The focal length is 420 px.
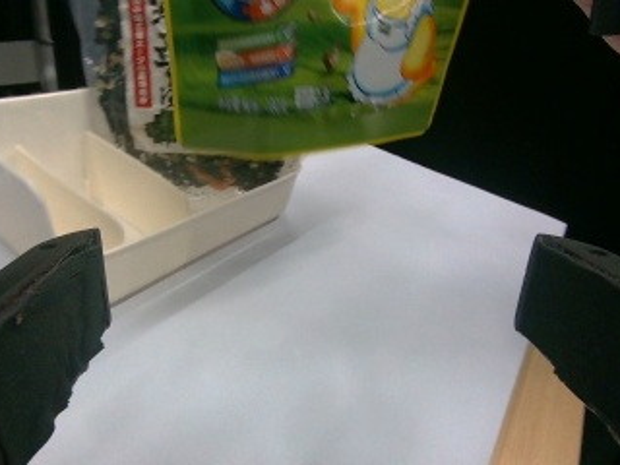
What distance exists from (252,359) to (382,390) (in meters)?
0.080

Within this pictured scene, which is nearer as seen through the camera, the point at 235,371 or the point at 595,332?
the point at 595,332

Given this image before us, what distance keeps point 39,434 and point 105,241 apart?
20.1 centimetres

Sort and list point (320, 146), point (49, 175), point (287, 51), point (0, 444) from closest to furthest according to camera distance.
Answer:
point (0, 444)
point (287, 51)
point (320, 146)
point (49, 175)

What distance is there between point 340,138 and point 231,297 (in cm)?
13.7

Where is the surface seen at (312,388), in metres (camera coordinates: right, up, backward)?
(0.001, -0.091, -0.247)

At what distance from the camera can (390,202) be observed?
46.8 centimetres

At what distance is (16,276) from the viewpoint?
0.205 ft

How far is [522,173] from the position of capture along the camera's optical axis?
2.417ft

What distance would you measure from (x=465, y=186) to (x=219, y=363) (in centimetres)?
41.5

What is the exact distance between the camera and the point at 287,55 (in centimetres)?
19.5

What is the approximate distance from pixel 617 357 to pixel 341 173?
444 millimetres

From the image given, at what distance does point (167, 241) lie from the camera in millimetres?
266

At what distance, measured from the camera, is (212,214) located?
0.956 feet

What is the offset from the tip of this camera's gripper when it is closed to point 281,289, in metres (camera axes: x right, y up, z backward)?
(-0.021, -0.035, -0.198)

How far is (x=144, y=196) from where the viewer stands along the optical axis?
0.301 meters

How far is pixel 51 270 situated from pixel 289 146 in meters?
0.163

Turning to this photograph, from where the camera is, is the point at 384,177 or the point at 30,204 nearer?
the point at 30,204

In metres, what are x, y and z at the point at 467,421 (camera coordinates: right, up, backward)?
(0.092, -0.111, -0.254)

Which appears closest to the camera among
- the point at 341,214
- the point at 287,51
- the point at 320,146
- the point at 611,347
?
the point at 611,347

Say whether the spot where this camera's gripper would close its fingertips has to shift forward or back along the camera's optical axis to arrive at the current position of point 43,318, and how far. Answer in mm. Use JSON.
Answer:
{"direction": "back", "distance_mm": 52}

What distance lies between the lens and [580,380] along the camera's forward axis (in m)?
0.079

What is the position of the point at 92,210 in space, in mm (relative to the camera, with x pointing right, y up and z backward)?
(-131, 13, -242)

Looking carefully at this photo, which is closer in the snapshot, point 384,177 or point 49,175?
point 49,175

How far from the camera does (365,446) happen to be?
225 millimetres

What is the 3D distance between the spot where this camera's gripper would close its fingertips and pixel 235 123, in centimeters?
11.5

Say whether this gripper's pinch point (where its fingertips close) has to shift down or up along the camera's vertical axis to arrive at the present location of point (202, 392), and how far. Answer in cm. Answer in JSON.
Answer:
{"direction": "down", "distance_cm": 8.1}
